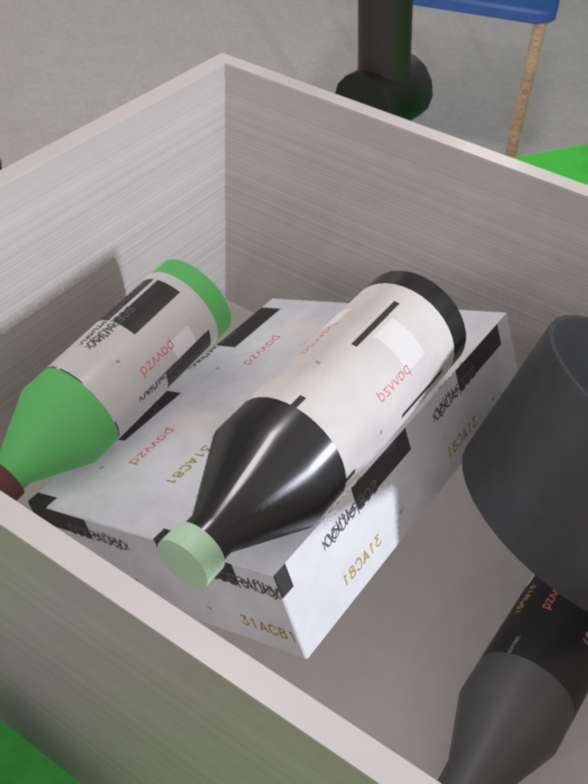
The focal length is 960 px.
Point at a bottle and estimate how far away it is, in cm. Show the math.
Location: (318, 423)
Edges: (262, 386), (354, 478)
Span in the image = √((354 - 262)² + (478 - 386)²) = 130 px
Actual span ≈ 6.6 cm
Distance from the camera = focal length × actual span / span in the image = 960 × 6.6 / 130 = 48.7 cm
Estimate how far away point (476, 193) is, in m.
0.631
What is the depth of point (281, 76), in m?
0.684
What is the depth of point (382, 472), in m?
0.537
